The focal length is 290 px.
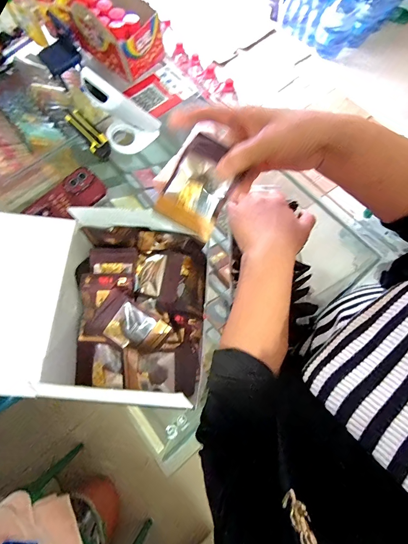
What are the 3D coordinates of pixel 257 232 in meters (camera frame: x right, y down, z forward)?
(0.067, -0.051, 0.375)

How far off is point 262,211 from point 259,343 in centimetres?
16.5

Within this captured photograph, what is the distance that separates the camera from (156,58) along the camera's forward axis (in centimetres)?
65.3

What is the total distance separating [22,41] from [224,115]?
69.5cm

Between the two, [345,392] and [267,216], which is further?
[267,216]

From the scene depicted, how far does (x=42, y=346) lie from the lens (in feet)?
1.265

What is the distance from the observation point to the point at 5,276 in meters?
0.407

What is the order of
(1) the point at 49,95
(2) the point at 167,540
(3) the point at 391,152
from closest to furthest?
(3) the point at 391,152
(1) the point at 49,95
(2) the point at 167,540

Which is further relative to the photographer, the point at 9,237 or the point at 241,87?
the point at 241,87

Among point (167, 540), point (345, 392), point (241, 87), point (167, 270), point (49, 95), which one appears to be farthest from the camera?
point (241, 87)

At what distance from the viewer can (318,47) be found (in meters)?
2.129

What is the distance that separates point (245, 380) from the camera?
0.309 m

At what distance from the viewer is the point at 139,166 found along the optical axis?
899 millimetres

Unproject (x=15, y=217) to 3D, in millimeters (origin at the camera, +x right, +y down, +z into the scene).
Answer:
(-272, -79, 411)

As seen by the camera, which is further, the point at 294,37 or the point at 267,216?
the point at 294,37

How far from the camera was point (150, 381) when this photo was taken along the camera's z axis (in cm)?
44.9

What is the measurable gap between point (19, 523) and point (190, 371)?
753 millimetres

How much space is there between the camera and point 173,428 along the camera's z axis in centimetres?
46.0

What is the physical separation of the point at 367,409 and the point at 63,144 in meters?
0.812

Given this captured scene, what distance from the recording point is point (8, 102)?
75.1cm

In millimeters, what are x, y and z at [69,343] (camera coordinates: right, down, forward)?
(-220, 117, 478)

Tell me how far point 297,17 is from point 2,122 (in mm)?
2304

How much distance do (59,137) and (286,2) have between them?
2.240 meters
